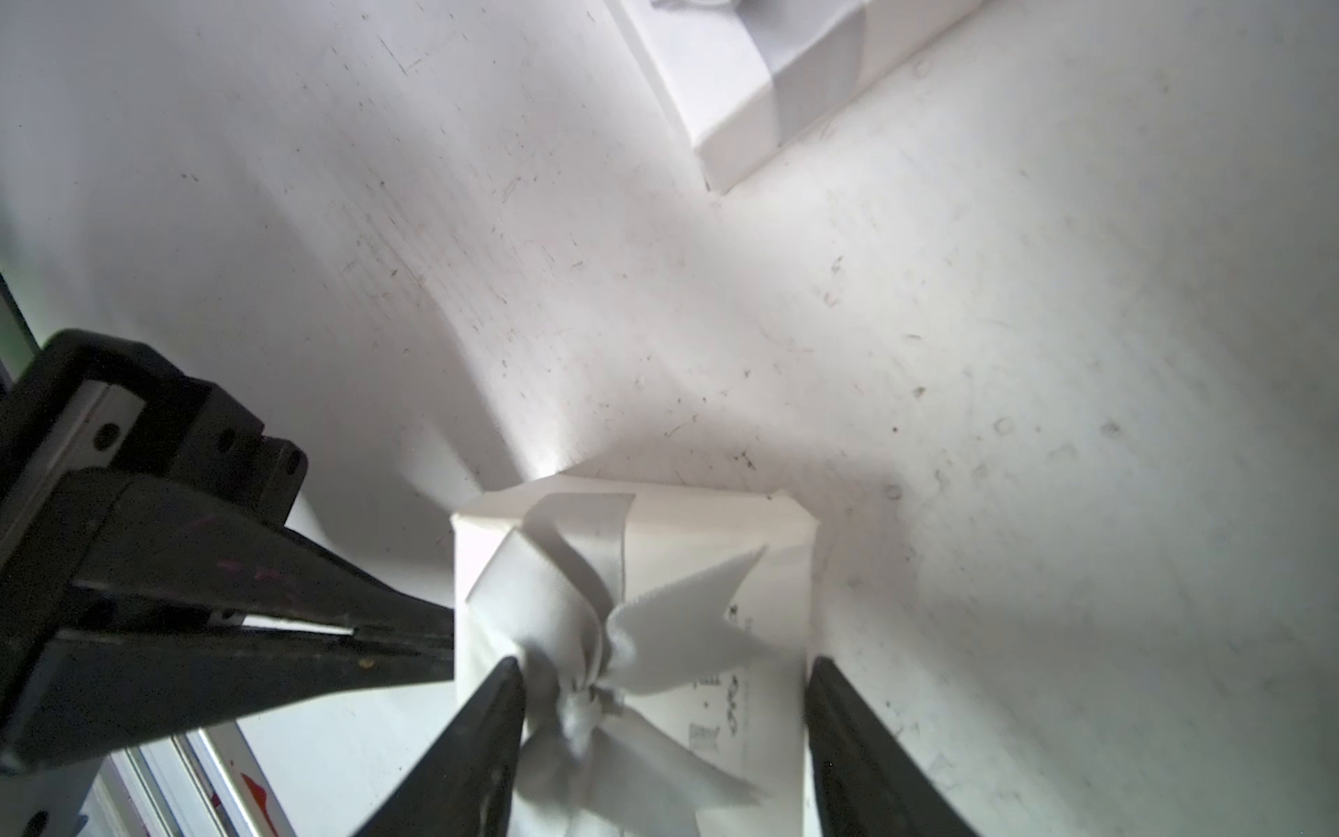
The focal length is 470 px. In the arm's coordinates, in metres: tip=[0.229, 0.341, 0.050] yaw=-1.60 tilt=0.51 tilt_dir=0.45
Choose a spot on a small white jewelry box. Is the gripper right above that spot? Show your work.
Small white jewelry box: pixel (723, 573)
Spot straight below the gripper: (668, 681)
Offset right in the picture ≈ 0.011 m
Offset up in the picture ≈ 0.021 m
Picture right, in the arm's axes = (cos(yaw), sin(yaw)) = (cos(-1.60), sin(-1.60)) = (-0.029, -1.000)
Picture up, in the arm's axes = (-sin(yaw), cos(yaw)) = (1.000, -0.029)
Move = offset right × picture right + offset up × picture up = 0.011 × (-0.029, -1.000) + 0.021 × (1.000, -0.029) = (0.021, -0.012) m
Goal = tip + move = (0.229, 0.341) + (0.021, -0.012) = (0.250, 0.329) m
Length of the move = √(0.021² + (-0.012)²) = 0.024 m
Lined up (within 0.02 m)? 0.024 ≥ 0.02, so no
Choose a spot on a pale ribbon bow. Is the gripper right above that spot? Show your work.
Pale ribbon bow: pixel (600, 636)
Spot straight below the gripper: (668, 681)
Offset right in the picture ≈ -0.011 m
Offset up in the picture ≈ 0.011 m
Picture right, in the arm's axes = (cos(yaw), sin(yaw)) = (cos(-1.60), sin(-1.60)) = (-0.029, -1.000)
Picture up, in the arm's axes = (-sin(yaw), cos(yaw)) = (1.000, -0.029)
Move = offset right × picture right + offset up × picture up = -0.011 × (-0.029, -1.000) + 0.011 × (1.000, -0.029) = (0.011, 0.011) m
Goal = tip + move = (0.229, 0.341) + (0.011, 0.011) = (0.240, 0.352) m
Length of the move = √(0.011² + 0.011²) = 0.016 m
Lined up (within 0.02 m)? 0.016 < 0.02, so yes
